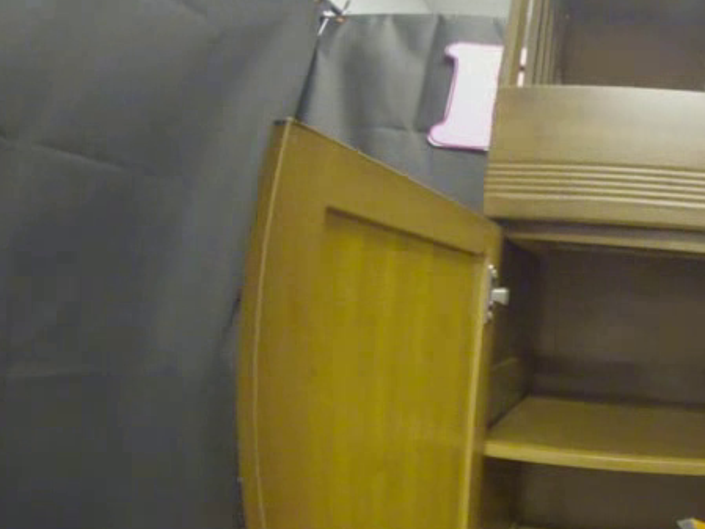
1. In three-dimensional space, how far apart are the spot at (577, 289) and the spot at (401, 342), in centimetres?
That's roughly 53.8 cm.
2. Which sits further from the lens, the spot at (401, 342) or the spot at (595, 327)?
My answer is the spot at (595, 327).
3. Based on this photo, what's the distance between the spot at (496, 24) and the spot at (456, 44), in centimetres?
Looks like 13.5 cm.
